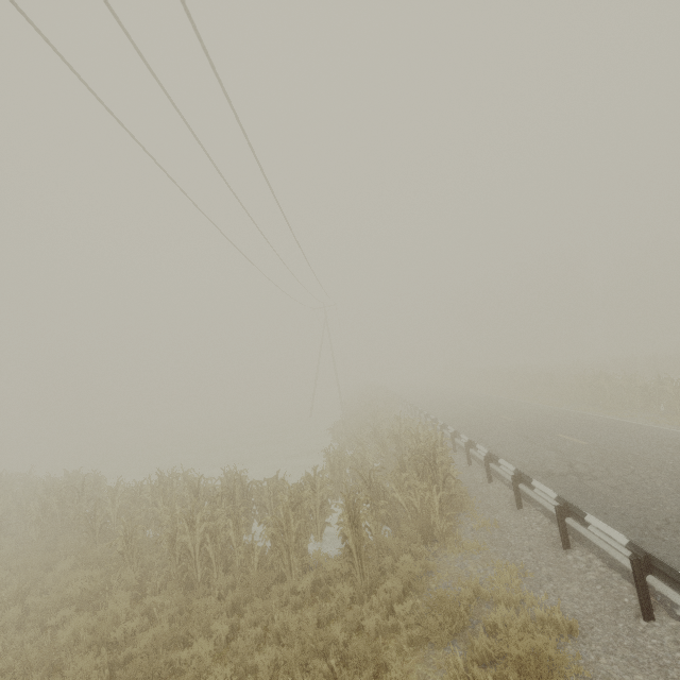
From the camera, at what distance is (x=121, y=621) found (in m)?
6.55

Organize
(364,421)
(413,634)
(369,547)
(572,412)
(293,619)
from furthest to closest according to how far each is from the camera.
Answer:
(364,421) → (572,412) → (369,547) → (293,619) → (413,634)

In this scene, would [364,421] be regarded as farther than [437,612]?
Yes

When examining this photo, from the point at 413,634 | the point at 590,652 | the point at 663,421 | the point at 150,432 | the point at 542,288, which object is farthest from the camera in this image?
the point at 542,288

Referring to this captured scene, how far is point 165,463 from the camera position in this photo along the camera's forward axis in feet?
88.2

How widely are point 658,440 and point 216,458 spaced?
25730 millimetres

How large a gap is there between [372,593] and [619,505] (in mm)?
6081

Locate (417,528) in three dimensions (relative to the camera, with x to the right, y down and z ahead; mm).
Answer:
(1816, 4446, 8016)

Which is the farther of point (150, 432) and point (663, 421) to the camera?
point (150, 432)

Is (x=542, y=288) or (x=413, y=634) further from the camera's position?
(x=542, y=288)

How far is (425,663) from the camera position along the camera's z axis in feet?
16.4

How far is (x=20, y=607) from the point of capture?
25.3 ft

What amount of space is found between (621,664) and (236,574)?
6.87 meters

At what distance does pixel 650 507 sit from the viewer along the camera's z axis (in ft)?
24.8

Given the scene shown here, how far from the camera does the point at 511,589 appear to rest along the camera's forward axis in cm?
607

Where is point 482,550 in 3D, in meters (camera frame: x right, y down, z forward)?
(3.09, 4.57, 7.36)

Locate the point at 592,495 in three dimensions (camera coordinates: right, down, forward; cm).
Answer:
(637, 393, 858)

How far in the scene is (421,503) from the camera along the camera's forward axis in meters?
8.60

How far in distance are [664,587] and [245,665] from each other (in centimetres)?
672

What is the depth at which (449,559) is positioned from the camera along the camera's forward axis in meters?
7.26

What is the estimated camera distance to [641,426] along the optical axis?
13867 mm
